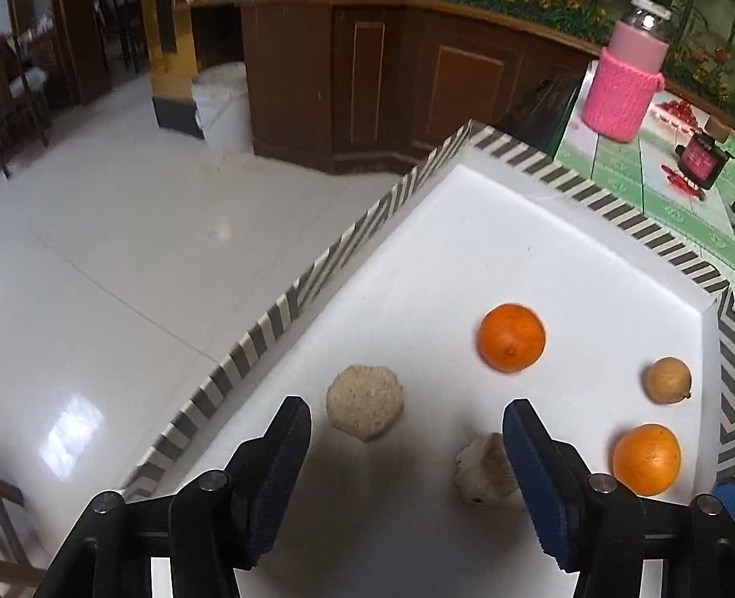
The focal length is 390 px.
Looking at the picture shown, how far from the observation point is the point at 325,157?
1.50m

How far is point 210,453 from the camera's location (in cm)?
13.5

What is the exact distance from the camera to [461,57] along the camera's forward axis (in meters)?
1.11

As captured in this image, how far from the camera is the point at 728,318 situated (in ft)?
0.57

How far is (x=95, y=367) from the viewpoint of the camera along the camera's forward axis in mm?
984

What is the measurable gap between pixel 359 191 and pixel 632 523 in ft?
5.00

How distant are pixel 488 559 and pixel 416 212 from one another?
7.37 inches

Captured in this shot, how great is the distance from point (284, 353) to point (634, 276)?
0.757 feet

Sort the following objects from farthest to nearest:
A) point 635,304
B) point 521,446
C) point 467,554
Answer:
point 635,304, point 467,554, point 521,446

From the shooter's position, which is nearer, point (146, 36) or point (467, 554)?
point (467, 554)

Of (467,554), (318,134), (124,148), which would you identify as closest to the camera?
(467,554)

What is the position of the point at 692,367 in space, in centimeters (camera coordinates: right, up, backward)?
(20.7, -4.2, -18.2)

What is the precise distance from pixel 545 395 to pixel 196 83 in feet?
6.20

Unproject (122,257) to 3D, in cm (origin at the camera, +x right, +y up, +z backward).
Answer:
(-93.2, 16.2, -126.4)

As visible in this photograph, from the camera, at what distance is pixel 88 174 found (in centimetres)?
165.2

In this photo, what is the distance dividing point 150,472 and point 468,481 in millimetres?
112

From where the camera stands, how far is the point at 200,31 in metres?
1.38

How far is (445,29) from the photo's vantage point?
1.06m

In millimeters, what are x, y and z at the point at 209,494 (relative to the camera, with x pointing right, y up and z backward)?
(-35, -41, -71)

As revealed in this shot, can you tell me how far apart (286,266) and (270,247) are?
0.11 m

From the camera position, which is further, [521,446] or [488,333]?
[488,333]

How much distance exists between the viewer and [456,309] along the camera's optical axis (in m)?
0.19

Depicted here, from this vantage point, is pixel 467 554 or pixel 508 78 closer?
pixel 467 554
